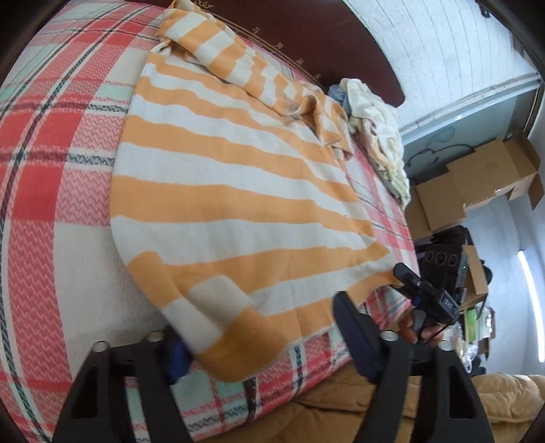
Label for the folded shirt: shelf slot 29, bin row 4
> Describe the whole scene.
A striped orange-and-white garment lies on a red, white and green plaid bed cover, with a second black gripper at its edge on the right. Dark gripper fingers show at the bottom of the view. Cardboard boxes and white walls are visible in the background.
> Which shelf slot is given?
The shirt should go in shelf slot 29.
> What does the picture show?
An orange-and-white striped garment is spread out on a plaid bed, with black grippers around it.
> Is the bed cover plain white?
No, it's plaid.
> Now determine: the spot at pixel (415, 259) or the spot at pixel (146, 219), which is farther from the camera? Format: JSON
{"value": "spot at pixel (415, 259)"}
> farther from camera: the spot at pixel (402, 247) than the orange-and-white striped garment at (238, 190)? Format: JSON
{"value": true}
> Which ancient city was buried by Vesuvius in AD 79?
Pompeii
